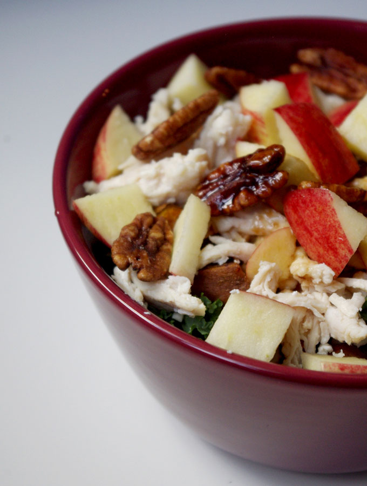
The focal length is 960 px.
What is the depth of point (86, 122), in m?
0.345
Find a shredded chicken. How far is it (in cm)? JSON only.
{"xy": [163, 177], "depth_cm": 32.0}
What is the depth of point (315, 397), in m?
0.261
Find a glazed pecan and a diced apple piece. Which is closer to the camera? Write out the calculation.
Glazed pecan: at (243, 181), depth ≈ 30.6 cm
Diced apple piece: at (251, 325), depth ≈ 27.8 cm
Compare the depths: 27.8 < 30.6
Closer: diced apple piece
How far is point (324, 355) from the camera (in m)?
0.284
